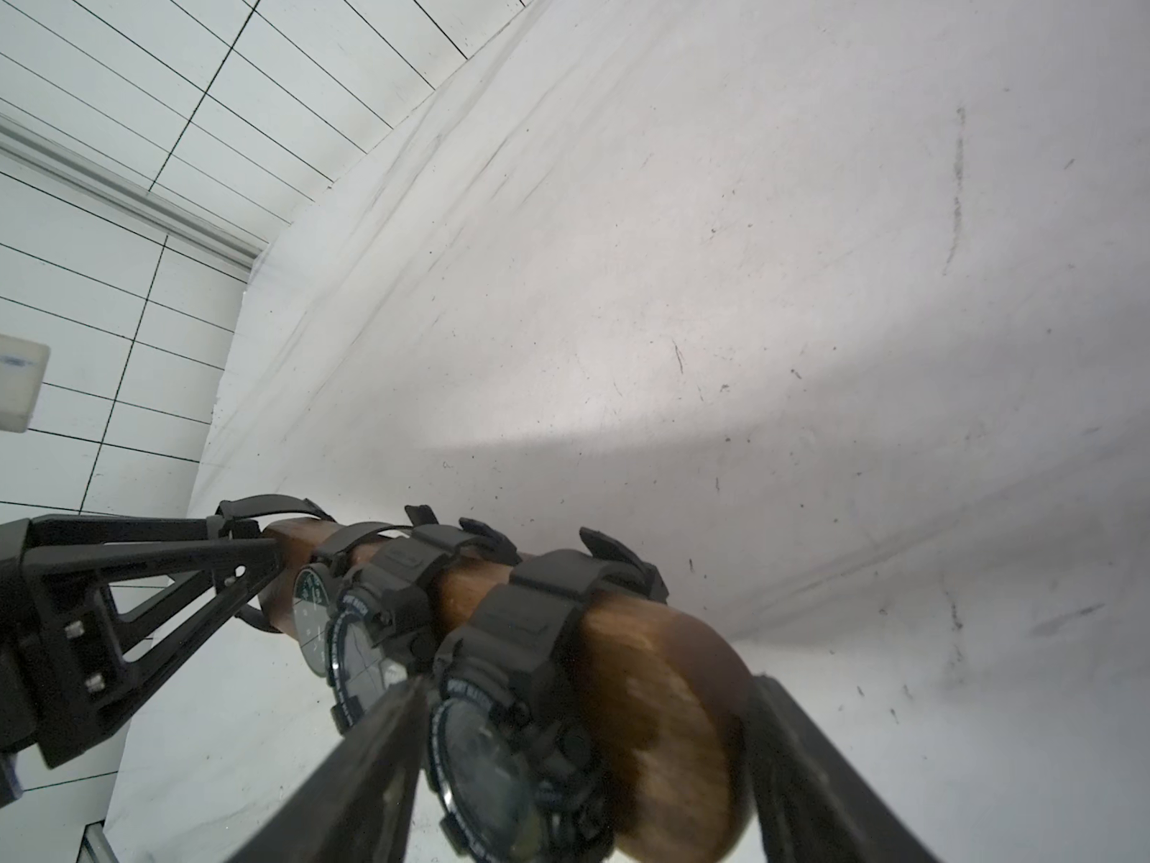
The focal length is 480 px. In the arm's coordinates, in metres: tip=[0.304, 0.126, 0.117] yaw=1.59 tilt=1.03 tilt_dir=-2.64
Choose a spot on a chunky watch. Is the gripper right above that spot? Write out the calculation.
Chunky watch: at (502, 746)
Spot straight below the gripper: (611, 702)
Offset right in the picture ≈ -0.020 m
Offset up in the picture ≈ -0.009 m
Picture right, in the arm's axes = (cos(yaw), sin(yaw)) = (cos(1.59), sin(1.59)) = (-0.019, 1.000)
Picture up, in the arm's axes = (-sin(yaw), cos(yaw)) = (-1.000, -0.019)
Move = offset right × picture right + offset up × picture up = -0.020 × (-0.019, 1.000) + (-0.009) × (-1.000, -0.019) = (0.009, -0.020) m
New position = tip + move = (0.304, 0.126) + (0.009, -0.020) = (0.313, 0.106) m
Length of the move = √(0.009² + (-0.020)²) = 0.022 m
Lined up (within 0.02 m)? 0.022 ≥ 0.02, so no
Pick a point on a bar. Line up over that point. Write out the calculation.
Bar: at (657, 710)
Spot straight below the gripper: (611, 702)
Offset right in the picture ≈ 0.010 m
Offset up in the picture ≈ -0.001 m
Picture right, in the arm's axes = (cos(yaw), sin(yaw)) = (cos(1.59), sin(1.59)) = (-0.019, 1.000)
Picture up, in the arm's axes = (-sin(yaw), cos(yaw)) = (-1.000, -0.019)
Move = offset right × picture right + offset up × picture up = 0.010 × (-0.019, 1.000) + (-0.001) × (-1.000, -0.019) = (0.001, 0.010) m
New position = tip + move = (0.304, 0.126) + (0.001, 0.010) = (0.305, 0.136) m
Length of the move = √(0.001² + 0.010²) = 0.010 m
Already lined up (within 0.02 m)? 0.010 < 0.02, so yes
